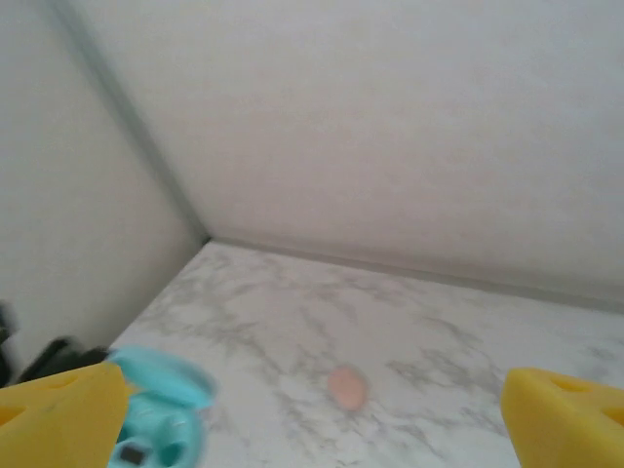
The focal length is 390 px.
Input: If I'm looking through this camera, how far away is the teal case at (161, 434) (mm)?
Output: It's 197 millimeters away.
Input: In the gripper's own coordinates, how far up or down is the teal case at (161, 434) from its approach axis (mm)?
Output: Move 105 millimeters down.
Input: How far do the fingertips need to slide left or right to match up with the teal case at (161, 434) (mm)?
Output: Roughly 79 millimeters to the left for the teal case at (161, 434).
